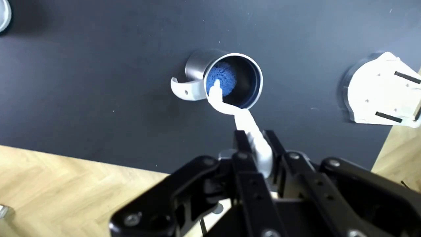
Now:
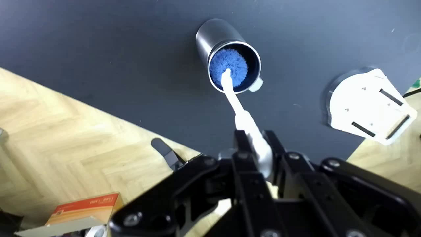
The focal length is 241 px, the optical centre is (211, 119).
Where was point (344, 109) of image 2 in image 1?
[363, 100]
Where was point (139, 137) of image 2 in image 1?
[151, 180]
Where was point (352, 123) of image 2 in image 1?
[376, 113]
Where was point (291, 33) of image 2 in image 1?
[291, 37]
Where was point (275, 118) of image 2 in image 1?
[294, 127]
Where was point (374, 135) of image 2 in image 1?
[401, 120]
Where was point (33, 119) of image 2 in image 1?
[38, 187]
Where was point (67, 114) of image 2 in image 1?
[73, 174]
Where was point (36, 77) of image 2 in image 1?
[36, 145]
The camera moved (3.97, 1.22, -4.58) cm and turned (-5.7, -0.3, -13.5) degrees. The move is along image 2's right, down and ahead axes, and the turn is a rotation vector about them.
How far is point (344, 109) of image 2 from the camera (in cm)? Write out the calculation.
In image 1: (363, 100)
Lens distortion: small
With the camera's turn undone = (363, 100) rotated by (5.7, 0.3, 13.5) degrees = (369, 112)
Shift in x = 369 - 344 = 25 px
Pixels from centre = 369 - 211 = 158 px
Depth = (focal length · move right - pixels from centre · move ahead) / shift = (241 · 3.97 - 158 · (-4.58)) / 25 = (956.77 - (-723.64)) / 25 = 1680.41 / 25 = 67.2 cm
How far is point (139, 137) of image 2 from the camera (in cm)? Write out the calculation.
In image 1: (151, 180)
Lens distortion: small
With the camera's turn undone = (151, 180) rotated by (5.7, 0.3, 13.5) degrees = (144, 140)
Shift in x = 144 - 139 = 5 px, too small to triangulate
Estimated depth ≈ 147.0 cm
